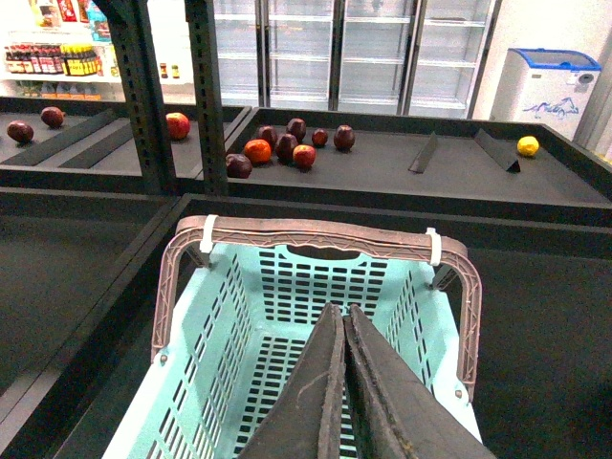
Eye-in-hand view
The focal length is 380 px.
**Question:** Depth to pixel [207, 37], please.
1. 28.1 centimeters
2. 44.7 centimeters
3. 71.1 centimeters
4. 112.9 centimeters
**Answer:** 3.

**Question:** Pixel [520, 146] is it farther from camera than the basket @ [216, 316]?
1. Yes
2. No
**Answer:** 1.

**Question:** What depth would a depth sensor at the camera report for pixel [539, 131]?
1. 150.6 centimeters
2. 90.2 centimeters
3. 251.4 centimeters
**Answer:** 1.

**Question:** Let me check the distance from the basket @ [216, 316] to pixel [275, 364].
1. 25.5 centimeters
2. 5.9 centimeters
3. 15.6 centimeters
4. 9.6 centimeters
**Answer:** 3.

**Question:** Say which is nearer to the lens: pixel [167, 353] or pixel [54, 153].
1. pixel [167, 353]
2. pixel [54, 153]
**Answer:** 1.

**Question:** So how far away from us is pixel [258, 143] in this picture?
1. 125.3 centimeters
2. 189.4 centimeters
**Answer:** 1.

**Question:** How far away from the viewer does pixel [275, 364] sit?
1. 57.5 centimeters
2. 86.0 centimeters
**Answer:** 1.

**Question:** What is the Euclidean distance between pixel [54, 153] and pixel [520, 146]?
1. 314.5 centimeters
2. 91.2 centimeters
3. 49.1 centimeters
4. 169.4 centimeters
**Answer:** 4.

